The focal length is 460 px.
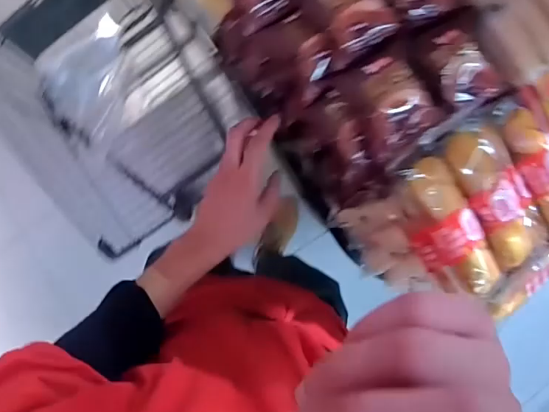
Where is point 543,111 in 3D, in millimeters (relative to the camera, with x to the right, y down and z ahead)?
(334, -102, 479)

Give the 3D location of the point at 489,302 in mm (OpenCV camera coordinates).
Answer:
(267, 125, 511)

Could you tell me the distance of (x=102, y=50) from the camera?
1032 millimetres

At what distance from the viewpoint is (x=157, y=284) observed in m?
0.483

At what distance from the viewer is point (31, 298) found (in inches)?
69.70

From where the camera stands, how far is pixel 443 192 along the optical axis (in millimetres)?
477

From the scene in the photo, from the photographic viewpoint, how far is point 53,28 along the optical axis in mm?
973

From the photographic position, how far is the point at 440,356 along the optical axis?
13.3cm

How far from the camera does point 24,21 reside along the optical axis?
0.895 meters

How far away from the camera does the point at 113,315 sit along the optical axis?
0.480 meters

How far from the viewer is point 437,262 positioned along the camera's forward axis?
20.25 inches
